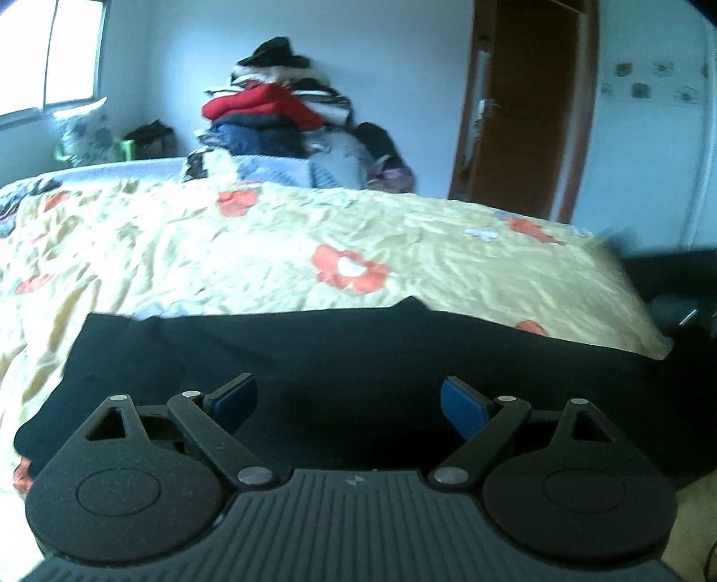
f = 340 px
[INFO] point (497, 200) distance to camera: 2.2 meters
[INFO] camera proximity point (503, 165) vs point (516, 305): point (516, 305)
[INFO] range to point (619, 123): 0.9 meters
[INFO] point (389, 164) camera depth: 2.1 meters
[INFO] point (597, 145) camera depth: 1.1 meters
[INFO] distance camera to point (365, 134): 2.1 meters
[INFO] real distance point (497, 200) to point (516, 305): 2.1 meters
